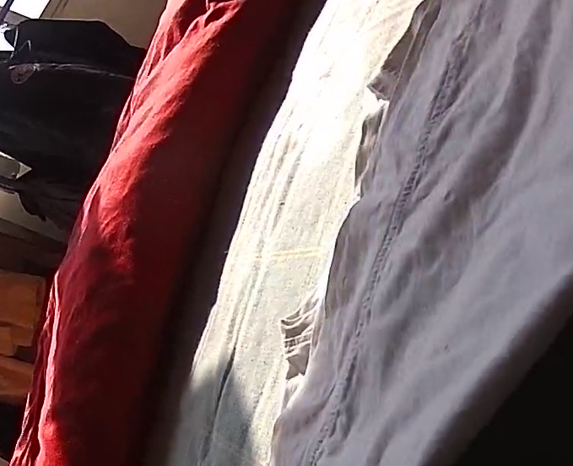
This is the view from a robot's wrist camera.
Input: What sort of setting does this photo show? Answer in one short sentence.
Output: It shows several pieces of fabric close up, with bright light falling across them.
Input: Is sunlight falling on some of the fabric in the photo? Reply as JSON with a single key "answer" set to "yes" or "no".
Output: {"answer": "yes"}
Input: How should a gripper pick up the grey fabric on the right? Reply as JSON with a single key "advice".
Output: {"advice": "Pinch a loose edge or fold gently and lift slowly so the fabric does not snag or pull on what is next to it."}
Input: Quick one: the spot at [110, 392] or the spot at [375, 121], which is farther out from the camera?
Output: The spot at [110, 392]
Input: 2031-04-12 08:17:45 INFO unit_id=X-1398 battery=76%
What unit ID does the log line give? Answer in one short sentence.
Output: The unit ID in the log line is X-1398.
